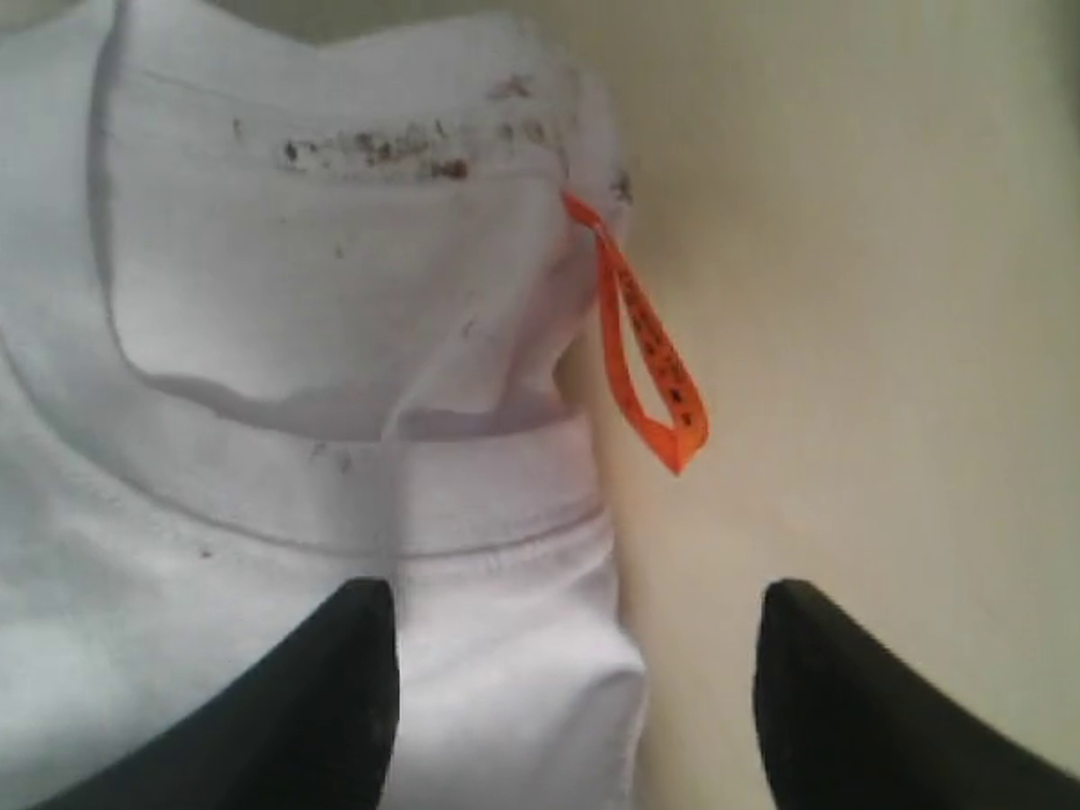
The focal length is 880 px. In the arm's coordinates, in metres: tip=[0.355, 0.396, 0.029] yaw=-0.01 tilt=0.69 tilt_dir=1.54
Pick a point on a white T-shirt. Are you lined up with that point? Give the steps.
White T-shirt: at (213, 179)
Where the gripper would land if it went straight down: (570, 664)
Offset right in the image ~ -0.078 m
Offset up in the image ~ 0.098 m
Image right, in the arm's axes = (cos(yaw), sin(yaw)) = (cos(-0.01), sin(-0.01)) = (1.000, -0.010)
Image up, in the arm's axes = (-sin(yaw), cos(yaw)) = (0.010, 1.000)
Move = offset right * image right + offset up * image up = -0.078 * (1.000, -0.010) + 0.098 * (0.010, 1.000) = (-0.077, 0.099) m
Target = tip + move = (0.355, 0.396) + (-0.077, 0.099) = (0.278, 0.495) m
Length of the move = sqrt((-0.077)**2 + 0.099**2) = 0.125 m
Lined up (within 0.02 m)? 0.125 >= 0.02, so no
